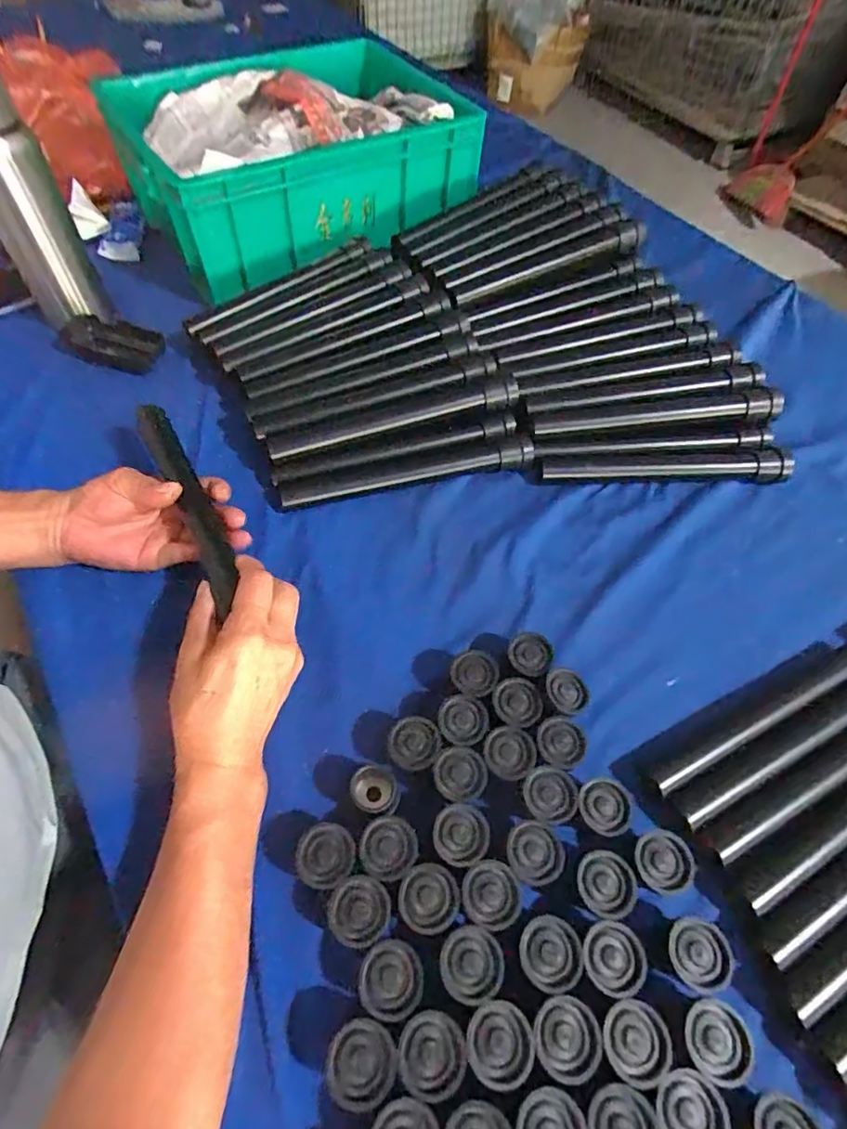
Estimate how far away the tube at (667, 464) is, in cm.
53.7
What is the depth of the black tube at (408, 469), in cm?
51.6
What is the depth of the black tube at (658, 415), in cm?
53.9
